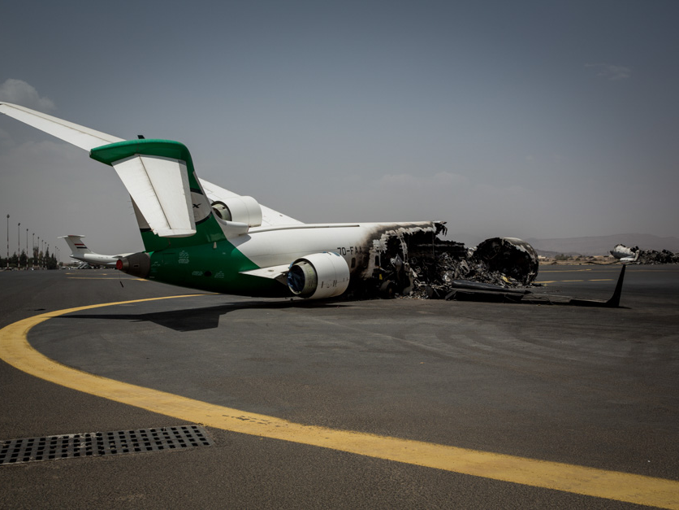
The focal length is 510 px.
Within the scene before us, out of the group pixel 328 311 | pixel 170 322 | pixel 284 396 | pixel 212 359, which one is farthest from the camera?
pixel 328 311

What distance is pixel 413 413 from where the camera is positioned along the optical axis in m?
6.05

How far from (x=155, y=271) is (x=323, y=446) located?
494 inches

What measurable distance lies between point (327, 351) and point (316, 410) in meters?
3.90

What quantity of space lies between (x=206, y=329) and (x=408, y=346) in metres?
5.47

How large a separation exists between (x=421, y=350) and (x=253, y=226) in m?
10.9

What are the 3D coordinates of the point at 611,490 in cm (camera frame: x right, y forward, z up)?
(216, 406, -187)

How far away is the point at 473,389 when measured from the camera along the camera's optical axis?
722 cm

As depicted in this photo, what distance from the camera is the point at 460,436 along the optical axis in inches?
207

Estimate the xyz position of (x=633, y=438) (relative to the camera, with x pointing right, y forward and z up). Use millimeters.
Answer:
(3015, 5262, -1879)

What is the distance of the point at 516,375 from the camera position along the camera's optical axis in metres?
8.09

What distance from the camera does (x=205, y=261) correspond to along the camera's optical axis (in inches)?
669

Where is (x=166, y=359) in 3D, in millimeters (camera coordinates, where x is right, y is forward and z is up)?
(-3135, 9186, -1904)

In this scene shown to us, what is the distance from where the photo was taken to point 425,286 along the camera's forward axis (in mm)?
23773

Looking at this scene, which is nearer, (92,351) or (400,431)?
(400,431)

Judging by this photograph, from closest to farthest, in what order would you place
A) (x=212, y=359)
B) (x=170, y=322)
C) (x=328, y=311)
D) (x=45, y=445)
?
(x=45, y=445)
(x=212, y=359)
(x=170, y=322)
(x=328, y=311)

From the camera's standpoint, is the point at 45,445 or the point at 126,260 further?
the point at 126,260

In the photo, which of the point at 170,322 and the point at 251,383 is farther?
the point at 170,322

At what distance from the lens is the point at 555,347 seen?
35.0 ft

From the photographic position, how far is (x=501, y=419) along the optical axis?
19.2 feet

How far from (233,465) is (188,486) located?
19.8 inches

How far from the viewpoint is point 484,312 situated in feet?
57.2

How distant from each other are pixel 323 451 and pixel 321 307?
14.5m
